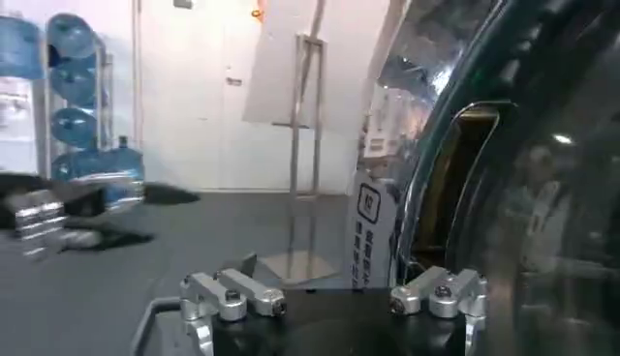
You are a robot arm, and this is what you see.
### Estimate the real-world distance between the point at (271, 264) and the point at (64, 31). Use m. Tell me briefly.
approx 1.98 metres

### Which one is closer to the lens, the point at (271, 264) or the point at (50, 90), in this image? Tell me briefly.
The point at (271, 264), I think.

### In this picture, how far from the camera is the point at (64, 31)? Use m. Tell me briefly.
That's 2.02 metres.

